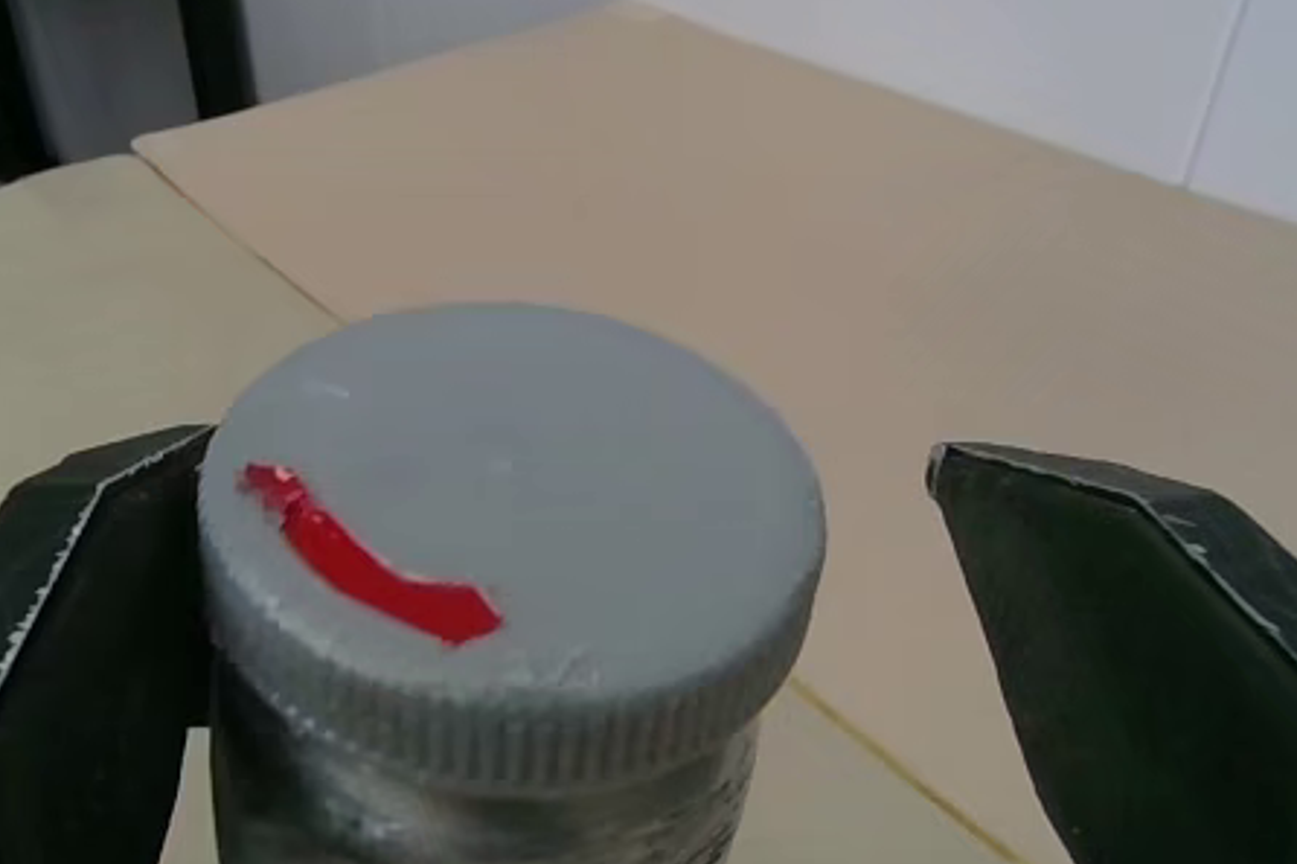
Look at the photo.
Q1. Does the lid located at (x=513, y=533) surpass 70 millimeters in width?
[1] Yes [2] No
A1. [2] No

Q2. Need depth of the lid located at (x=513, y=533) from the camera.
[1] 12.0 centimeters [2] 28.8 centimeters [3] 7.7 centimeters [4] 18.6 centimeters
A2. [3] 7.7 centimeters

